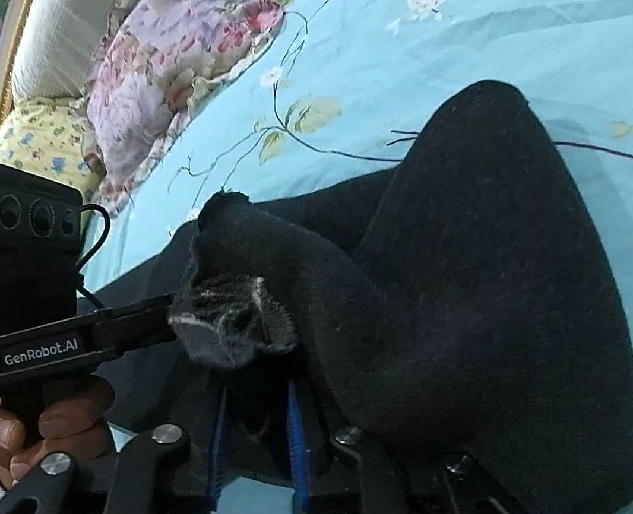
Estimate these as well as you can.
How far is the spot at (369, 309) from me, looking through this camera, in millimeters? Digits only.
103

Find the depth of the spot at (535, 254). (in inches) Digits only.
3.2

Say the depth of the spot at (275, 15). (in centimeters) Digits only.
38.8

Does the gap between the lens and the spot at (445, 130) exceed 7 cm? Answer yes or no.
yes

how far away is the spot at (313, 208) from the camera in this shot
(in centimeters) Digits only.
17.9

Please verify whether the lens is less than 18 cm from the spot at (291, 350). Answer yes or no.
yes

